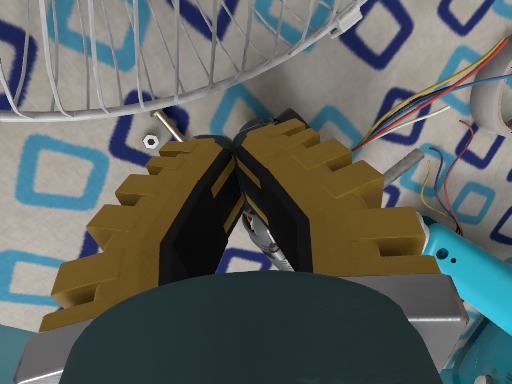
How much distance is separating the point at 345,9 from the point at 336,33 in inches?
0.44

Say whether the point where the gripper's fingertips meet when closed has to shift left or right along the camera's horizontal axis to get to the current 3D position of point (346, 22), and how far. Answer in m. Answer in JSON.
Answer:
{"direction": "right", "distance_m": 0.048}

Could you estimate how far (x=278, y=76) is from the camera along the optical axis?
0.233m

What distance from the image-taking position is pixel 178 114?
0.730ft

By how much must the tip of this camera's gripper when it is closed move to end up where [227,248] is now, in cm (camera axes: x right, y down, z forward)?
(-1.9, 5.3, 16.2)

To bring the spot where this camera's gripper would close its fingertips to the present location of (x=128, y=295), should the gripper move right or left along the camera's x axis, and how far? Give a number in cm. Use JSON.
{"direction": "left", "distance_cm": 2.1}

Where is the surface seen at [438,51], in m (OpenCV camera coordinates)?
(0.149, -0.114, 0.264)

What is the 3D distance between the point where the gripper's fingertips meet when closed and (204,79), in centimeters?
12.7

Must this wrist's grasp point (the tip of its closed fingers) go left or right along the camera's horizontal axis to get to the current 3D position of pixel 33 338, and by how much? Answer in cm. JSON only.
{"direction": "left", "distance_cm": 3.7}

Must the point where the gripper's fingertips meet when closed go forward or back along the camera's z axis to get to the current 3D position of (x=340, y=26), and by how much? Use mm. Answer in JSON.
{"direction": "forward", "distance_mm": 33}

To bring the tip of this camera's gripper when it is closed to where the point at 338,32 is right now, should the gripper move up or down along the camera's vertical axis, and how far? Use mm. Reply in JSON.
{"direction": "up", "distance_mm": 72}

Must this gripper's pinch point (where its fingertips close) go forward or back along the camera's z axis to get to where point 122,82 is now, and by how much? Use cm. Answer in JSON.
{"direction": "forward", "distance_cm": 8.6}

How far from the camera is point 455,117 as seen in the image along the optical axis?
29.7cm

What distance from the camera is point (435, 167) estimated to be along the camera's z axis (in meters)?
0.315

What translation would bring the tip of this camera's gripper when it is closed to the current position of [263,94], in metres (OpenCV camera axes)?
(0.011, -0.066, 0.117)

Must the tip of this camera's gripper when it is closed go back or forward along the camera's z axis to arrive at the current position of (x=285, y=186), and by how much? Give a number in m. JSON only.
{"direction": "back", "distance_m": 0.030}

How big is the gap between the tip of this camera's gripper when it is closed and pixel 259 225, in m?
0.088

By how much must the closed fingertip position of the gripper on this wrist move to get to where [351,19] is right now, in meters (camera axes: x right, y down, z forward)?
(0.050, -0.076, 0.033)
